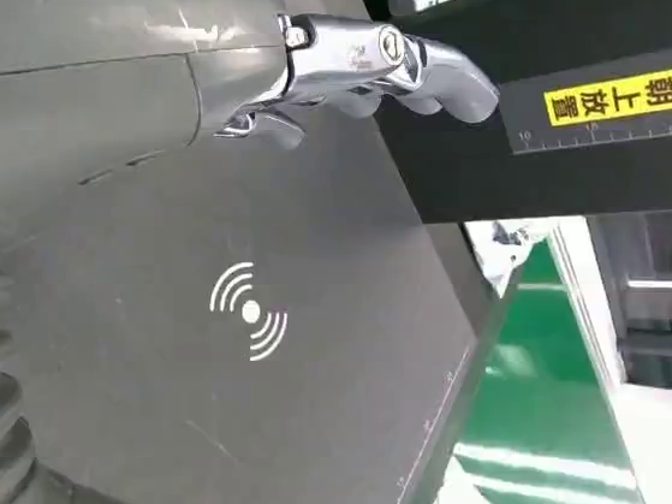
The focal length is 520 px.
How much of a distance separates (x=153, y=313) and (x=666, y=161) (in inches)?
10.75

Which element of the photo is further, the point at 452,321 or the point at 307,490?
the point at 452,321

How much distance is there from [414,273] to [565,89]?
0.18 metres

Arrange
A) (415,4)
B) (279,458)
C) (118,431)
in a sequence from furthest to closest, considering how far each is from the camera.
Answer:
(415,4) > (279,458) > (118,431)

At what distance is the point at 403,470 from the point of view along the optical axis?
0.38 m

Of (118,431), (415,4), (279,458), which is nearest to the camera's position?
(118,431)

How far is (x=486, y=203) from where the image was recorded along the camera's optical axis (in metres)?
0.35

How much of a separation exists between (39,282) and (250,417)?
0.12m

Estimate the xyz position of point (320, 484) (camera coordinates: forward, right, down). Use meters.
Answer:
(0.309, -0.009, 0.139)

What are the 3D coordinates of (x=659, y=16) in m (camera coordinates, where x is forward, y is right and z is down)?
(0.227, 0.150, -0.109)

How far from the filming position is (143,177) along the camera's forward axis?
0.745ft

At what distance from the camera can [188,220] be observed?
0.24 meters

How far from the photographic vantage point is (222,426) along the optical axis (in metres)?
0.26

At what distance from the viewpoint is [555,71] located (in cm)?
27.0

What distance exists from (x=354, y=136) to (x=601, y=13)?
16.1 cm

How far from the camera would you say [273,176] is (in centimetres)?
28.8

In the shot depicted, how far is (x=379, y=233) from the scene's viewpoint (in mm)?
364

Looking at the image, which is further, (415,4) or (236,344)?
(415,4)

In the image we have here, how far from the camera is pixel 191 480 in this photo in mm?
240

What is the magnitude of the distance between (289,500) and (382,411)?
100 millimetres

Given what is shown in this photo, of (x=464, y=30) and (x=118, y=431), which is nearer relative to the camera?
(x=118, y=431)

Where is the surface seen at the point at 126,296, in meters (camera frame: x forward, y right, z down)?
(0.219, -0.087, 0.019)

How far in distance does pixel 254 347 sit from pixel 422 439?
0.20m
